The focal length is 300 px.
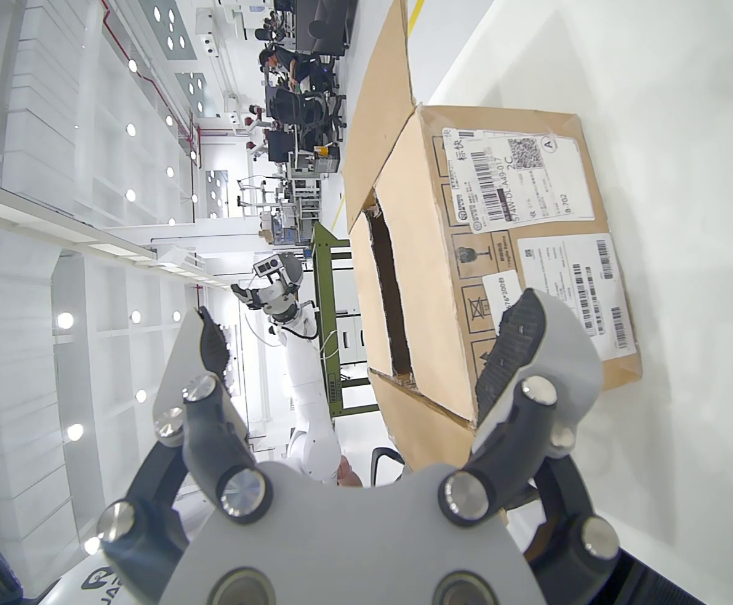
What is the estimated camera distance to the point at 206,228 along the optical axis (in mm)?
5769

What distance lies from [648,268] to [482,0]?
1434mm

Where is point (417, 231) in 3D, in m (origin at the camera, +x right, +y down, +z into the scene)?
(0.040, -0.058, 0.238)

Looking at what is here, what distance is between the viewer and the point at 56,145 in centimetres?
347.1

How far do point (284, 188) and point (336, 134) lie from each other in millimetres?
2405

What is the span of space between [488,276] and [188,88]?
7.993 m

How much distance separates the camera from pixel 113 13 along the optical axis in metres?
3.872

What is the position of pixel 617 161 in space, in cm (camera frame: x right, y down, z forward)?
(20.2, -11.3, 21.8)

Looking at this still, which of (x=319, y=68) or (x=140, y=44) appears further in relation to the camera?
(x=140, y=44)

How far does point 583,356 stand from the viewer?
0.076 meters

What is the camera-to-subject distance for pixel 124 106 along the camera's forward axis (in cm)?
456.5

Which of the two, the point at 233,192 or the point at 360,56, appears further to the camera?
the point at 233,192

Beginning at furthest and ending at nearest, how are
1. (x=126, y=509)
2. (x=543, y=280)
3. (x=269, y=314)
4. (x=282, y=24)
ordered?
1. (x=282, y=24)
2. (x=269, y=314)
3. (x=543, y=280)
4. (x=126, y=509)

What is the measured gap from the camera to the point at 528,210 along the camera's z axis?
224 mm

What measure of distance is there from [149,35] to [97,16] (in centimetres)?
114.3

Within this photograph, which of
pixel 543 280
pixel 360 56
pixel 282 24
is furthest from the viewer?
pixel 282 24

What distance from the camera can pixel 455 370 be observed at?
0.214m

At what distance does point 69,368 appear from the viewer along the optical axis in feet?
13.427

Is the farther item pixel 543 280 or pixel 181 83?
pixel 181 83

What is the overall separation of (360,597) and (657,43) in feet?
1.086

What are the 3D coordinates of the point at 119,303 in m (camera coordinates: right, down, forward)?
(-4.443, 0.027, 5.058)

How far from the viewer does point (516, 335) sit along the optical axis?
0.290 feet

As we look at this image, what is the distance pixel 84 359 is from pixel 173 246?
99.51 inches
